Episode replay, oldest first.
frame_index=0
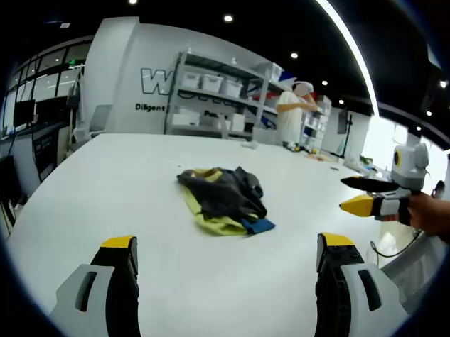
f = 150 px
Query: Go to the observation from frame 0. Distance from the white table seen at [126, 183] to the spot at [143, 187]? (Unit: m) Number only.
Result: 0.06
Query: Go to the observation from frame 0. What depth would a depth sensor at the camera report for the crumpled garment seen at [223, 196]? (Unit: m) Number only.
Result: 0.30
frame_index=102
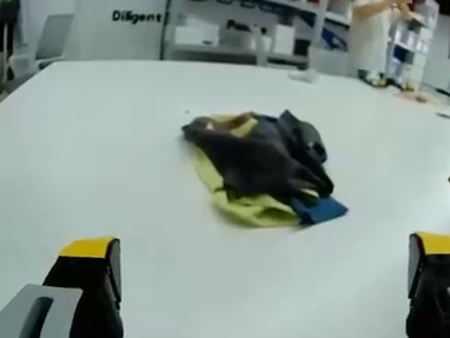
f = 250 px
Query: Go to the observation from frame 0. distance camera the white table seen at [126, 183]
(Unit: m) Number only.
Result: 0.33
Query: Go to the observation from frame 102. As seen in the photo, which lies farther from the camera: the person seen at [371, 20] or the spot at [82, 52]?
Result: spot at [82, 52]
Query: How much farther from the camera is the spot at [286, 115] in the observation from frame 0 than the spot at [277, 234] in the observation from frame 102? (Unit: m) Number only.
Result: 1.39
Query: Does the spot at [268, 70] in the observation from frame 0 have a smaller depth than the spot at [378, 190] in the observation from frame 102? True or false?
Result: False.
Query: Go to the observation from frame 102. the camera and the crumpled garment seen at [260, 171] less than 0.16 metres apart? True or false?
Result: False.
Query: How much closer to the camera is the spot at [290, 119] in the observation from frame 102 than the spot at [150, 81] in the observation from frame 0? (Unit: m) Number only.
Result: 1.65
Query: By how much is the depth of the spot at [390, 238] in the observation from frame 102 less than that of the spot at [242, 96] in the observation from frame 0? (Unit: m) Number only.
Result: 2.69
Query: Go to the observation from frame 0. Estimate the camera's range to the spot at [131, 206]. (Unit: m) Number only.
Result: 0.26
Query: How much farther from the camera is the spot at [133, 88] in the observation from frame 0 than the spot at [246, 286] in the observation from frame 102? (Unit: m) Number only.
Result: 1.71
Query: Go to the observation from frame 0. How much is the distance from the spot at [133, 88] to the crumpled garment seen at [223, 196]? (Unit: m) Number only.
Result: 2.60
